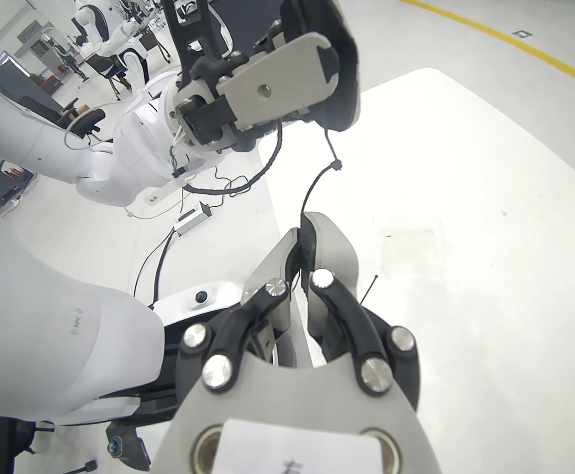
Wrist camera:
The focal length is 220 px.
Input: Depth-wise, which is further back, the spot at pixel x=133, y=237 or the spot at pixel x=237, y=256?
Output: the spot at pixel x=133, y=237
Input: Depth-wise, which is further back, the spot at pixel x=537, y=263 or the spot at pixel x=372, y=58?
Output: the spot at pixel x=372, y=58
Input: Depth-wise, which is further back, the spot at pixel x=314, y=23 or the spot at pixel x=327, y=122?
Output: the spot at pixel x=327, y=122
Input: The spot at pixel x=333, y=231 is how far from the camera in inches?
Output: 4.3 inches
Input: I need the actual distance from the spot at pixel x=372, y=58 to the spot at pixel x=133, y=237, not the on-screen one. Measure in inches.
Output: 101.7 inches
